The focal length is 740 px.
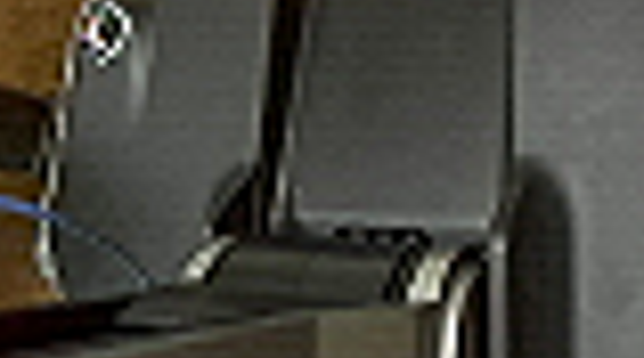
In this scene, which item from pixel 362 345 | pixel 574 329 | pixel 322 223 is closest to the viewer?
pixel 362 345

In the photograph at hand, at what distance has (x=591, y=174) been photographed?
1.417ft

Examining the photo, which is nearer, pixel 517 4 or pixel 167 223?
pixel 517 4

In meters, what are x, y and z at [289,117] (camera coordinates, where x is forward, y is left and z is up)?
(0.579, 0.026, 0.049)

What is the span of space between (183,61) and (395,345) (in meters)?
0.35

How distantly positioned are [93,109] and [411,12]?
0.974 ft

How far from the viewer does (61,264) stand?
64.0cm

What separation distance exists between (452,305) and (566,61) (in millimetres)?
174

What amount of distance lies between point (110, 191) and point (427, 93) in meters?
0.28

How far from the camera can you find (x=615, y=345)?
0.41 meters

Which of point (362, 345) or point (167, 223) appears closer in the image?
point (362, 345)

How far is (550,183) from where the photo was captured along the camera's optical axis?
1.446 ft

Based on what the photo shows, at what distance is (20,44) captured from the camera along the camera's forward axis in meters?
1.08

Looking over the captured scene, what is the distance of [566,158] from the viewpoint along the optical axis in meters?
0.44

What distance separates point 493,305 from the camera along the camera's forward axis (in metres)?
0.41

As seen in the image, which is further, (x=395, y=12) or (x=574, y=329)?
(x=395, y=12)

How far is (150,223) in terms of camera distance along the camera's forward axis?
0.59 meters

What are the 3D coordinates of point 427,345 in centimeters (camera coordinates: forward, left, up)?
(36.8, -5.2, -8.2)

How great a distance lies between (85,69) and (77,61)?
10 mm

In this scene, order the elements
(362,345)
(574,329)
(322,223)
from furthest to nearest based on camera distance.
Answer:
(322,223), (574,329), (362,345)

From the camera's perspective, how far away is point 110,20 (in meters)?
0.65

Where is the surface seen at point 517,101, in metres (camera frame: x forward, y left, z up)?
(0.458, -0.121, 0.049)

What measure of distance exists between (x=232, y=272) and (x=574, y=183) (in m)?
0.21
